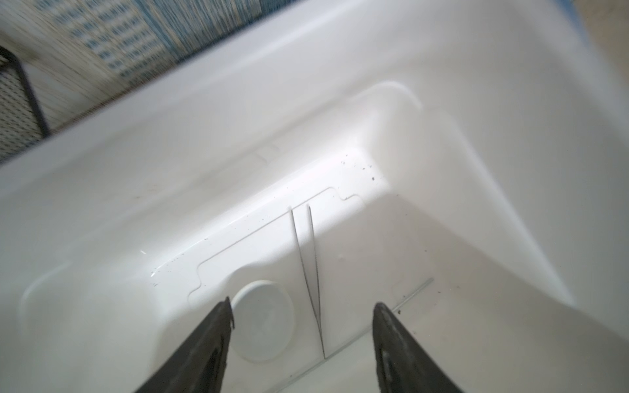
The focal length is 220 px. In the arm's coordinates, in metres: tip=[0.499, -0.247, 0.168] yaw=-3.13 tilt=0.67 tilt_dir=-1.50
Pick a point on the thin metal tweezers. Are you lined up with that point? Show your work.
Thin metal tweezers: pixel (308, 266)
Where the gripper would land if lowered vertically: (306, 270)
Offset right in the image ≈ 0.002 m
Offset up in the image ≈ 0.004 m
Image right, in the arm's axes = (cos(yaw), sin(yaw)) = (cos(-3.13), sin(-3.13)) = (-1.000, -0.012)
Image up, in the arm's axes = (-sin(yaw), cos(yaw)) = (0.012, -1.000)
Move = offset right × image right + offset up × image up = 0.002 × (-1.000, -0.012) + 0.004 × (0.012, -1.000) = (-0.002, -0.004) m
New position = tip + move = (0.499, -0.247) + (-0.002, -0.004) = (0.497, -0.251) m
Length of the move = √((-0.002)² + (-0.004)²) = 0.004 m
Lined up (within 0.02 m)? 0.004 < 0.02, so yes
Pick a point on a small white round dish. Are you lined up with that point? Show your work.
Small white round dish: pixel (264, 320)
Where the gripper would land if lowered vertically: (306, 270)
Offset right in the image ≈ -0.044 m
Offset up in the image ≈ -0.045 m
Image right, in the arm's axes = (cos(yaw), sin(yaw)) = (cos(-3.13), sin(-3.13)) = (-1.000, -0.012)
Image up, in the arm's axes = (-sin(yaw), cos(yaw)) = (0.012, -1.000)
Move = offset right × image right + offset up × image up = -0.044 × (-1.000, -0.012) + (-0.045) × (0.012, -1.000) = (0.043, 0.046) m
New position = tip + move = (0.499, -0.247) + (0.043, 0.046) = (0.542, -0.201) m
Length of the move = √(0.043² + 0.046²) = 0.063 m
Lined up (within 0.02 m)? 0.063 ≥ 0.02, so no
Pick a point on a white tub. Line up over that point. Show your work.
White tub: pixel (459, 143)
Where the gripper would land if lowered vertically: (306, 270)
Offset right in the image ≈ 0.098 m
Offset up in the image ≈ 0.083 m
Image right, in the arm's axes = (cos(yaw), sin(yaw)) = (cos(-3.13), sin(-3.13)) = (-1.000, -0.012)
Image up, in the arm's axes = (-sin(yaw), cos(yaw)) = (0.012, -1.000)
Move = offset right × image right + offset up × image up = 0.098 × (-1.000, -0.012) + 0.083 × (0.012, -1.000) = (-0.097, -0.084) m
New position = tip + move = (0.499, -0.247) + (-0.097, -0.084) = (0.402, -0.331) m
Length of the move = √((-0.097)² + (-0.084)²) = 0.128 m
Lined up before the move (within 0.02 m)? 0.128 ≥ 0.02, so no
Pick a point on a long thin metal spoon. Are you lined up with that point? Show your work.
Long thin metal spoon: pixel (415, 290)
Where the gripper would land if lowered vertically: (306, 270)
Offset right in the image ≈ 0.114 m
Offset up in the image ≈ -0.020 m
Image right, in the arm's axes = (cos(yaw), sin(yaw)) = (cos(-3.13), sin(-3.13)) = (-1.000, -0.012)
Image up, in the arm's axes = (-sin(yaw), cos(yaw)) = (0.012, -1.000)
Move = offset right × image right + offset up × image up = 0.114 × (-1.000, -0.012) + (-0.020) × (0.012, -1.000) = (-0.114, 0.019) m
New position = tip + move = (0.499, -0.247) + (-0.114, 0.019) = (0.385, -0.228) m
Length of the move = √((-0.114)² + 0.019²) = 0.116 m
Lined up (within 0.02 m)? 0.116 ≥ 0.02, so no
